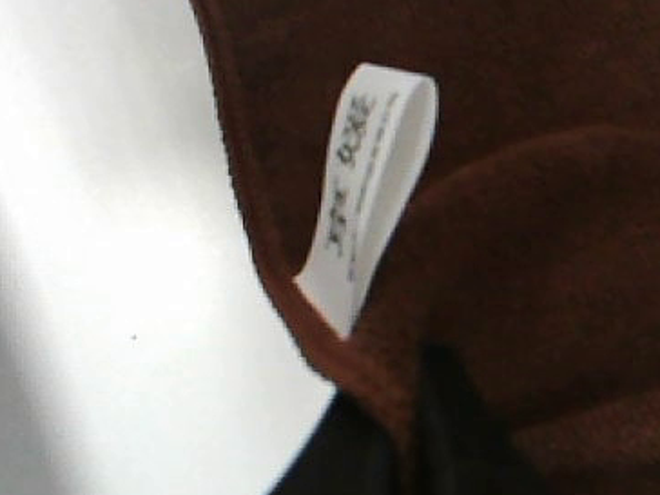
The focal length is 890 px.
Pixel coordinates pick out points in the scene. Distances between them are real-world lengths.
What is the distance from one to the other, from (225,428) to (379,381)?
0.507ft

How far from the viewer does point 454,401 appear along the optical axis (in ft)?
0.329

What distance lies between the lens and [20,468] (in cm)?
25.3

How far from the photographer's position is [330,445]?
0.304ft

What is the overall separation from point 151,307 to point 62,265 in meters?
0.025

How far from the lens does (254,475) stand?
0.257 m

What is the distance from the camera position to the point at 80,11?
8.62 inches

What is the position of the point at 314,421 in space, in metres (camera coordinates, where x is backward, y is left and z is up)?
(-0.253, 0.004, -0.048)

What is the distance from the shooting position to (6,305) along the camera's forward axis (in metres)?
0.240

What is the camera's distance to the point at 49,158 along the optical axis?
22.9 cm

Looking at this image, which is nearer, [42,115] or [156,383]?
[42,115]

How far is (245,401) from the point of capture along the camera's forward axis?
25.0 cm

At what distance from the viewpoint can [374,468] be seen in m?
0.088

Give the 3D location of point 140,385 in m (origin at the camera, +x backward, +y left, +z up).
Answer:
(-0.248, 0.050, -0.036)

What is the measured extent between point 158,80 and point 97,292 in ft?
0.190

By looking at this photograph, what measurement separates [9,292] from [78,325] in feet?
0.062

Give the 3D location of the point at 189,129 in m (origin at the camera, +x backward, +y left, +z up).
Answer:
(-0.228, 0.035, 0.030)

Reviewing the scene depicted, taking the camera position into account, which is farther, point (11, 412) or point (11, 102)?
point (11, 412)

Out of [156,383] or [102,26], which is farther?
[156,383]

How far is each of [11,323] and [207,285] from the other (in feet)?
0.165
